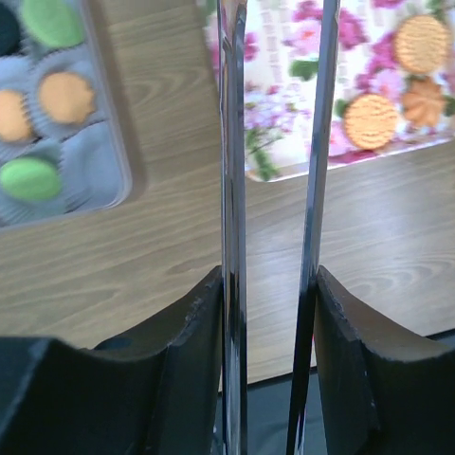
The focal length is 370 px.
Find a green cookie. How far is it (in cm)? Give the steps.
Position in the image: (28, 179)
Endpoints: (29, 157), (29, 201)
Size in pixels = 201 - 157 = 44 px
Real size ≈ 3.8 cm
Depth = focal length · real size / size in pixels = 370 · 3.8 / 44 = 32.0 cm
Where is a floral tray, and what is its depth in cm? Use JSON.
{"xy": [283, 28], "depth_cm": 31.7}
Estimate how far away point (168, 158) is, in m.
0.333
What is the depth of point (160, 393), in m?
0.064
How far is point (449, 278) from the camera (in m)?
0.372
